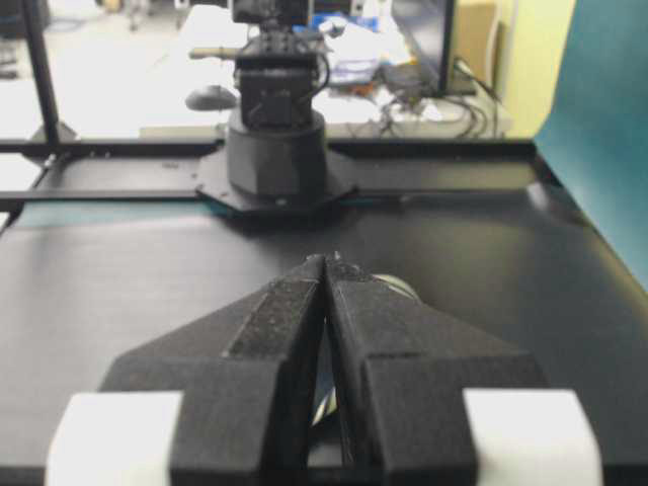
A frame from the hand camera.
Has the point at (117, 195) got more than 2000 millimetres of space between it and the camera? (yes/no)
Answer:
no
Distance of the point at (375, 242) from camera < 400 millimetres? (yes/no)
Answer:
no
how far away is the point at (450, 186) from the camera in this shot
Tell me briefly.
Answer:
Roughly 961 millimetres from the viewpoint.
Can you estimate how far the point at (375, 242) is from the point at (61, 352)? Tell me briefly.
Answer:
Roughly 374 millimetres.
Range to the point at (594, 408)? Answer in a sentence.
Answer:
I'd estimate 562 millimetres.
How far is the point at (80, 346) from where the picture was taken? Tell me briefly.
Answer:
Somewhere near 622 millimetres.
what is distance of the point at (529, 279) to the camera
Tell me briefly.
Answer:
731 millimetres, roughly.
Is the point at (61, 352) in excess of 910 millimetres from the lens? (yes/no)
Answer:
no
